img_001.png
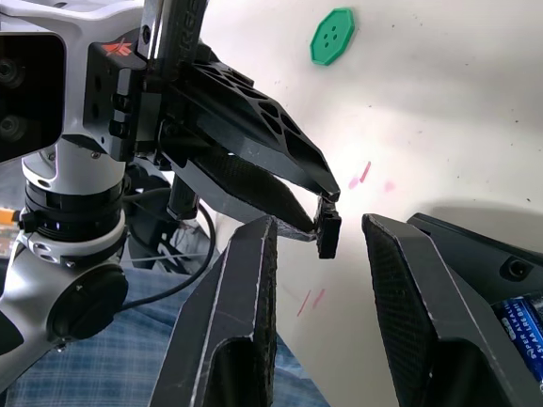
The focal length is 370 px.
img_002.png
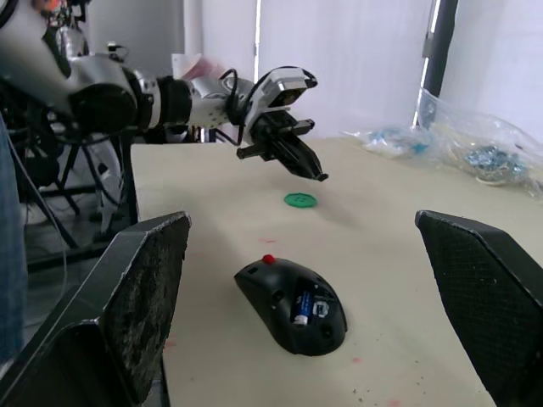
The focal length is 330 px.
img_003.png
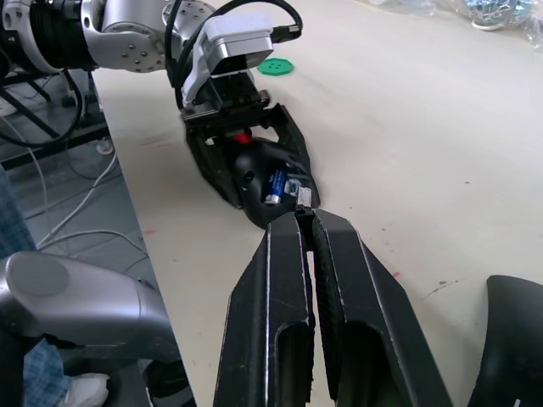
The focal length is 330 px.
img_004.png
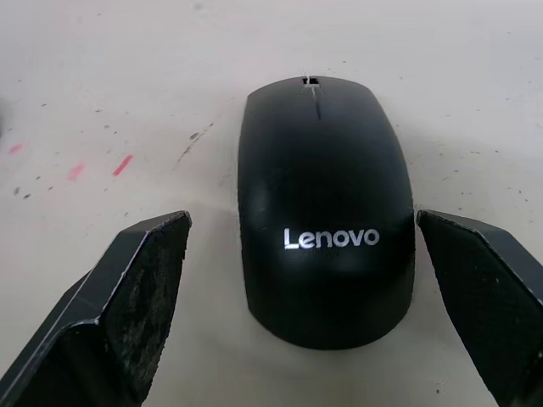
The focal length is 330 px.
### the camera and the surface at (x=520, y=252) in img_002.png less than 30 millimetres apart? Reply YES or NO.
NO

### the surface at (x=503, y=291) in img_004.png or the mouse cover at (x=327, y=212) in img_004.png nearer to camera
the surface at (x=503, y=291) in img_004.png

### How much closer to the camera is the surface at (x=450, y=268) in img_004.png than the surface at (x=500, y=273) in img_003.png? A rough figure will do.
136 millimetres

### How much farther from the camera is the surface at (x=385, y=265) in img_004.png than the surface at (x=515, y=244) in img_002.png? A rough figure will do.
20 millimetres

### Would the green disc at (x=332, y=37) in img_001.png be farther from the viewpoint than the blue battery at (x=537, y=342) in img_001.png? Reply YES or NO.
YES

